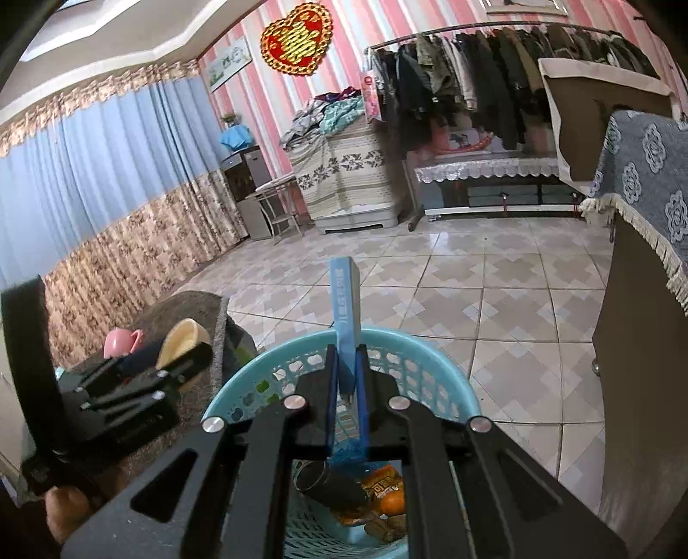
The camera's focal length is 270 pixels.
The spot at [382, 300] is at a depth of 1.20 m.
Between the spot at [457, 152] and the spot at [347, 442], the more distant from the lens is the spot at [457, 152].
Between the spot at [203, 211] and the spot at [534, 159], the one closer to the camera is the spot at [534, 159].
